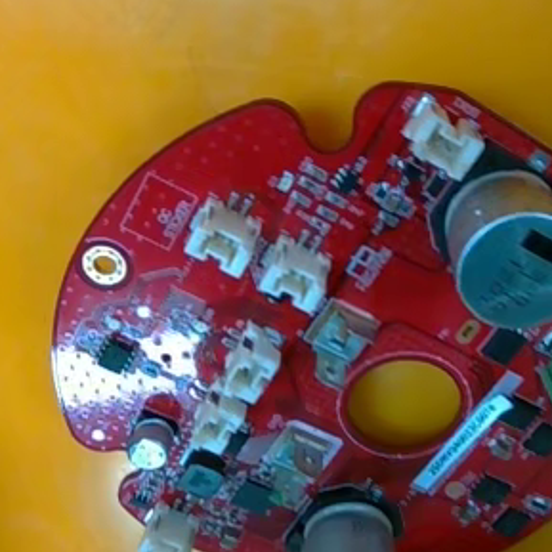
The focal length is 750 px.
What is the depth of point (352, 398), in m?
0.12
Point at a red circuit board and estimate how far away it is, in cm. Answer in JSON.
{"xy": [178, 325], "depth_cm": 10.9}
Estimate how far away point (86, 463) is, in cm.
13.9
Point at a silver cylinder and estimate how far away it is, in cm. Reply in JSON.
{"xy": [509, 249], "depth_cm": 8.8}
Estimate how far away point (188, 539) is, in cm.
12.4
